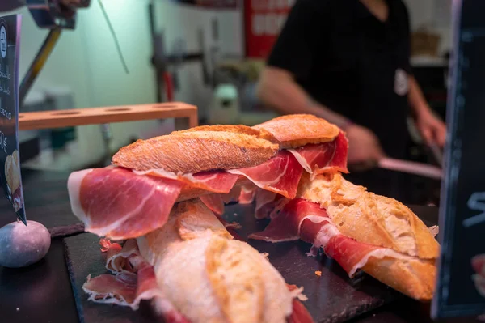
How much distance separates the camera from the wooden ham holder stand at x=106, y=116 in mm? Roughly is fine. 894 millimetres
